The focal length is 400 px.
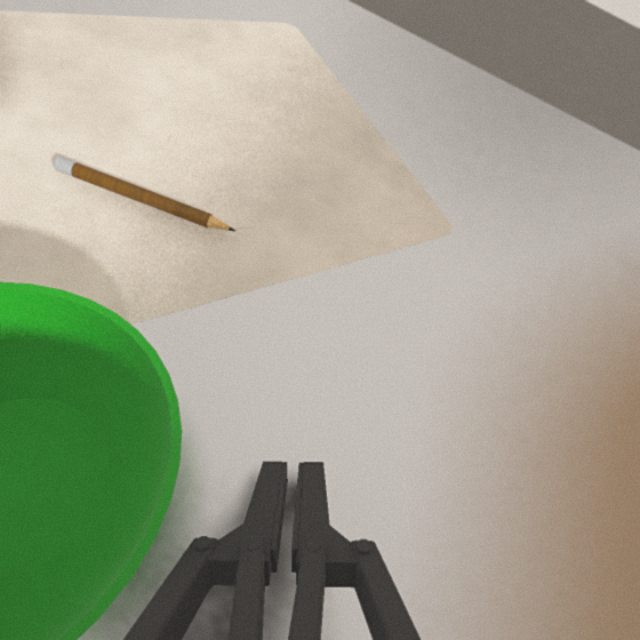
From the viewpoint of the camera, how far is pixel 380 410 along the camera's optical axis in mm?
197

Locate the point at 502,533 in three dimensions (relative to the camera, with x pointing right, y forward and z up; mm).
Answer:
(83, 183, -97)

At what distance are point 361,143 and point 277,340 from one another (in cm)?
18.6

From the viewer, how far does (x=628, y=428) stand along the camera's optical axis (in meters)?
0.234

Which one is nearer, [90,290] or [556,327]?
[90,290]

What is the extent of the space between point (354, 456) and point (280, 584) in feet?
0.190

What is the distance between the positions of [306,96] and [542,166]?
0.220 meters

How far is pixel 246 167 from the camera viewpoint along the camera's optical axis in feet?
0.849

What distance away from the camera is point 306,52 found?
0.353m

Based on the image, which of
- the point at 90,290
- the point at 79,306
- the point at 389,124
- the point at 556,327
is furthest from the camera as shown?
the point at 389,124

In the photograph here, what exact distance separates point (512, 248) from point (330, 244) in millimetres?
141

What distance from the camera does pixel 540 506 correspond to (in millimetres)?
194

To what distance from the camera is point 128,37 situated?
295 mm

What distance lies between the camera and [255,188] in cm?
25.2

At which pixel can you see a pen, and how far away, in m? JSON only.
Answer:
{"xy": [138, 193], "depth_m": 0.216}

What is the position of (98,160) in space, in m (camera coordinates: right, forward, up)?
(-0.126, 0.229, 0.091)

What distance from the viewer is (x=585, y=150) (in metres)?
0.403

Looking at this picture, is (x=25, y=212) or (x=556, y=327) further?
(x=556, y=327)
